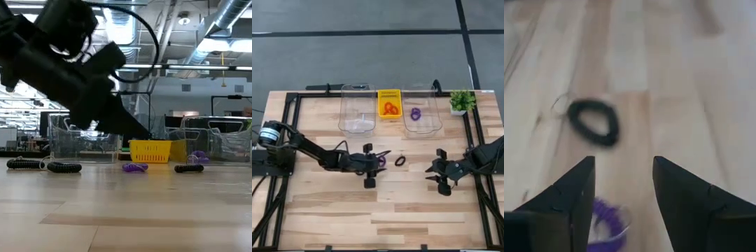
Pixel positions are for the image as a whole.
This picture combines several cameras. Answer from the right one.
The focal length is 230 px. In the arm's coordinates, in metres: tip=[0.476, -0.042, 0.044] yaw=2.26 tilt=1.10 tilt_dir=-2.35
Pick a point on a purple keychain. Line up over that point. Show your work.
Purple keychain: pixel (610, 218)
Spot straight below the gripper: (637, 209)
Offset right in the picture ≈ -0.017 m
Offset up in the picture ≈ -0.005 m
Picture right, in the arm's axes = (cos(yaw), sin(yaw)) = (cos(2.26), sin(2.26)) = (-0.636, 0.772)
Picture up, in the arm's axes = (-sin(yaw), cos(yaw)) = (-0.772, -0.636)
Move = offset right × picture right + offset up × picture up = -0.017 × (-0.636, 0.772) + (-0.005) × (-0.772, -0.636) = (0.015, -0.010) m
Goal = tip + move = (0.476, -0.042) + (0.015, -0.010) = (0.491, -0.052) m
Distance to move = √(0.015² + (-0.010)²) = 0.018 m
Already lined up (within 0.02 m)? 0.018 < 0.02, so yes
